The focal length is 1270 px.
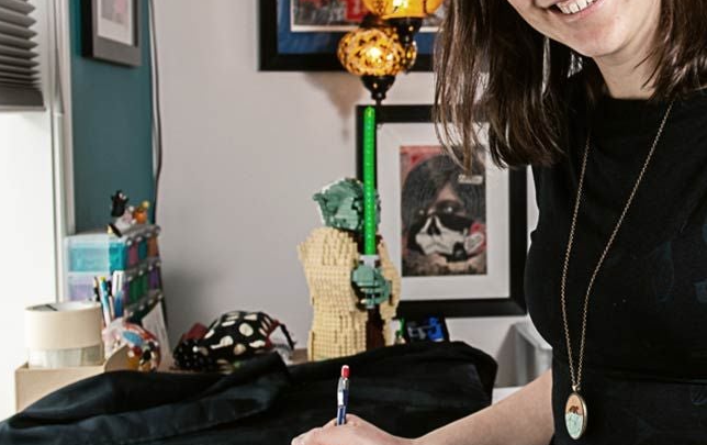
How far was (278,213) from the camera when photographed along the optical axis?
263 cm

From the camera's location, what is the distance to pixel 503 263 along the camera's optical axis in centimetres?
263

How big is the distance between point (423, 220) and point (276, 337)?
1.36ft

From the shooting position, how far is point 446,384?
1524 mm

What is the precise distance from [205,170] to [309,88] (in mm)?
269

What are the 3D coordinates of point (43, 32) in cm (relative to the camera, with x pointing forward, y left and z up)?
(186, 44, 27)

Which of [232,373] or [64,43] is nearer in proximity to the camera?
[232,373]

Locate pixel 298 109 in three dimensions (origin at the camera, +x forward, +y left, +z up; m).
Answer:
(2.61, 0.11, 0.23)

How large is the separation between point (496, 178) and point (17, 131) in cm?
110

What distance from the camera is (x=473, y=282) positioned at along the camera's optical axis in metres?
2.63

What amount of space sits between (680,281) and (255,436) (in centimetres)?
52

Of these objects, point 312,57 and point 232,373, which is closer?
point 232,373

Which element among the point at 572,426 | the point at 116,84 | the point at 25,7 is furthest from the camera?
the point at 116,84

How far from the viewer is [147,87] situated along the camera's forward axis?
8.37 ft

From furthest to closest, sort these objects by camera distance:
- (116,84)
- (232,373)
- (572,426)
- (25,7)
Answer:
(116,84)
(25,7)
(232,373)
(572,426)

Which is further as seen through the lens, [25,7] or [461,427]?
[25,7]

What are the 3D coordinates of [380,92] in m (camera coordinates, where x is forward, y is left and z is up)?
(2.41, -0.05, 0.24)

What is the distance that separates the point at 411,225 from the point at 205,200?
421mm

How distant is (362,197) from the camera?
201 cm

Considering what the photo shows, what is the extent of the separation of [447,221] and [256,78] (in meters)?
0.49

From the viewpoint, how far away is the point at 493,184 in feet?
8.64

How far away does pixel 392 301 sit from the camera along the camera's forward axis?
2.06 meters

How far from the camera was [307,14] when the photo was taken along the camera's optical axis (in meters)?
2.58
